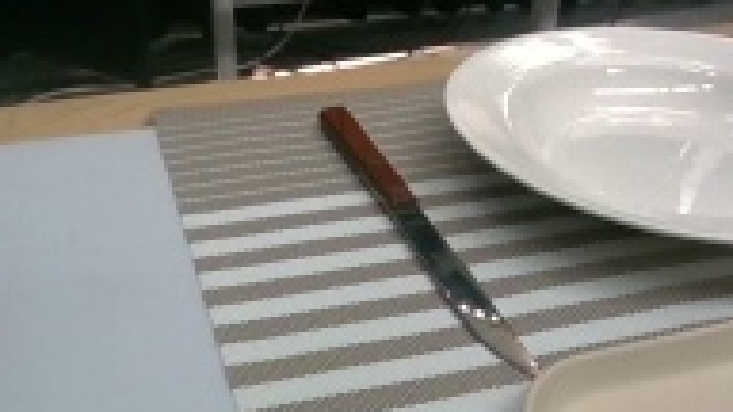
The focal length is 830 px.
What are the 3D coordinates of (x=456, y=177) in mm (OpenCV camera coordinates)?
(41, -13, 393)

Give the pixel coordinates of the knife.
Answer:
[425, 238]

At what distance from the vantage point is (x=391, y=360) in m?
0.285

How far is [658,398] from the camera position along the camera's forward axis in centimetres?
27.1

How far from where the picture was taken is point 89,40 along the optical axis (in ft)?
5.779

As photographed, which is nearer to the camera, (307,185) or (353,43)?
(307,185)

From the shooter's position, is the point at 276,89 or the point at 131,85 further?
the point at 131,85

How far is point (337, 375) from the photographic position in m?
0.278

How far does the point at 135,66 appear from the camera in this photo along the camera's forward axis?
68.59 inches

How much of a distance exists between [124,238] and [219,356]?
8.8cm

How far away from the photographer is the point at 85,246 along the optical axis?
1.116ft

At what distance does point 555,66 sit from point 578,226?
4.55 inches

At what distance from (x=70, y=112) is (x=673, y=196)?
338mm

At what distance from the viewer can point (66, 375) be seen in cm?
27.4

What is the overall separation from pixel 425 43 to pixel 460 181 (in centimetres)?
186.2

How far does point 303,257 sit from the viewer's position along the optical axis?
1.104 ft

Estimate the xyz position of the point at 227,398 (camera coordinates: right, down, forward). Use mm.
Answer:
(-46, 63, 267)

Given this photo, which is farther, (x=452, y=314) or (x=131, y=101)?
(x=131, y=101)
